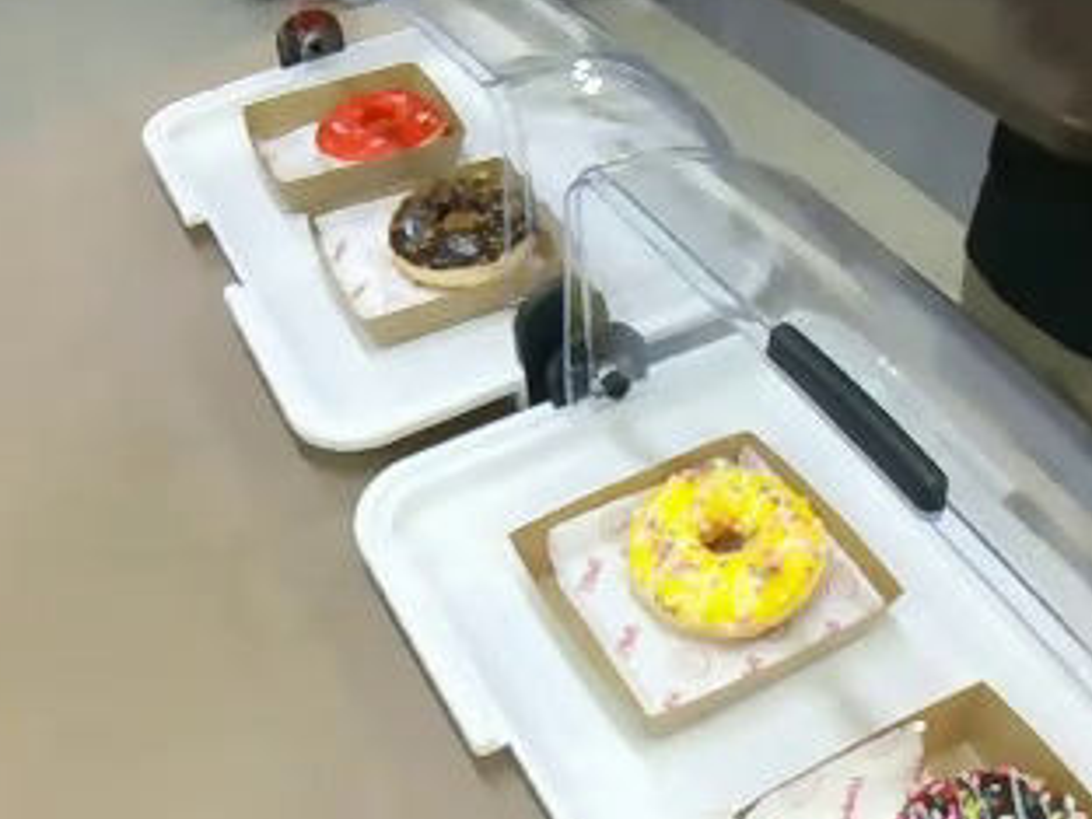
**I'm curious how wide the yellow donut is. Give it in mm. Number only.**
91

**I want to know how far the yellow donut is from the camera. Give it in mm. Number only.**
616

